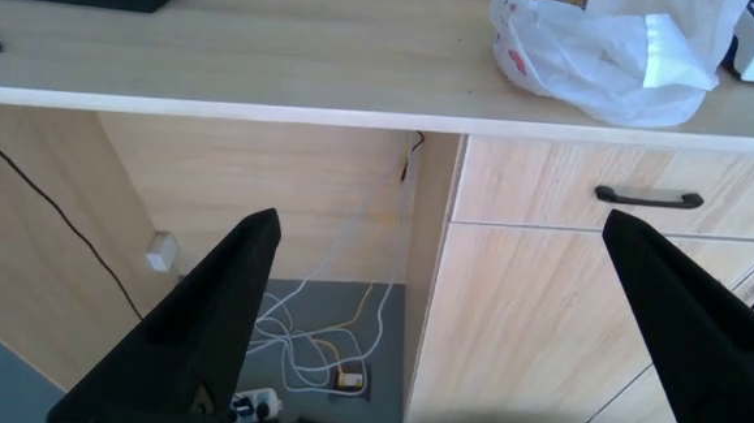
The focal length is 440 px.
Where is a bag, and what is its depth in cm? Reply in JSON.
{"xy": [624, 56], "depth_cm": 31.5}
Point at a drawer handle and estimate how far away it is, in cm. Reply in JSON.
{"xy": [606, 194], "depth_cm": 49.7}
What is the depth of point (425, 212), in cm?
79.6
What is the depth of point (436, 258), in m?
0.60
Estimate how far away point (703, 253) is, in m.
0.59
